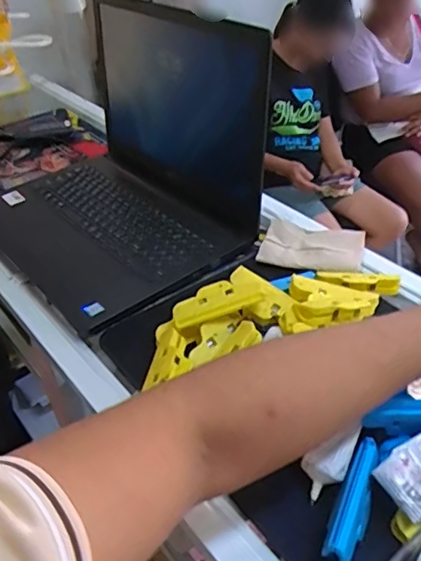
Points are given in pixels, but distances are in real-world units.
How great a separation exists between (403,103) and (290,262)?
1.522 meters

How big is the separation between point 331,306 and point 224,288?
118 millimetres

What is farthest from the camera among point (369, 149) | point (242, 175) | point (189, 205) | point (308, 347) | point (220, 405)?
point (369, 149)

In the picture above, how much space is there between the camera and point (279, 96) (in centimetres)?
178.8

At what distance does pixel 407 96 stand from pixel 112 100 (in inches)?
55.89

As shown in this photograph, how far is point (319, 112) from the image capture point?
73.83 inches

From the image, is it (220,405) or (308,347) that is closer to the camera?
(220,405)

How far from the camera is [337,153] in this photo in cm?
184.6

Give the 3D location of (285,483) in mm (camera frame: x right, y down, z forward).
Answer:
(63, 169, 446)

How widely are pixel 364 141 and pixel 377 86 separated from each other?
7.66 inches

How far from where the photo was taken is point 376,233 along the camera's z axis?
189.9cm

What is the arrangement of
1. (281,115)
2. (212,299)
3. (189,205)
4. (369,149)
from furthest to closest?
1. (369,149)
2. (281,115)
3. (189,205)
4. (212,299)

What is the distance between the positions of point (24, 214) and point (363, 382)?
642mm

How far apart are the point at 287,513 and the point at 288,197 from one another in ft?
4.733

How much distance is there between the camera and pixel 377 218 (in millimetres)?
1875

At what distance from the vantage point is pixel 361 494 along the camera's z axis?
15.94 inches

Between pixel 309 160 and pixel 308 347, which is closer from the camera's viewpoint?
pixel 308 347

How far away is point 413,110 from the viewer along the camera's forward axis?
1.951 metres

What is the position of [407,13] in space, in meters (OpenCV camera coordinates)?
(0.652, -0.881, 1.834)

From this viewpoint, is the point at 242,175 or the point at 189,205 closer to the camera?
the point at 242,175

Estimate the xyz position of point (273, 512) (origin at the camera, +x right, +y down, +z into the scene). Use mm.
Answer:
(50, 186, 428)

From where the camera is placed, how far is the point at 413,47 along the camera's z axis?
1917 mm

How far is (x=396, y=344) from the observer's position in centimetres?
36.6
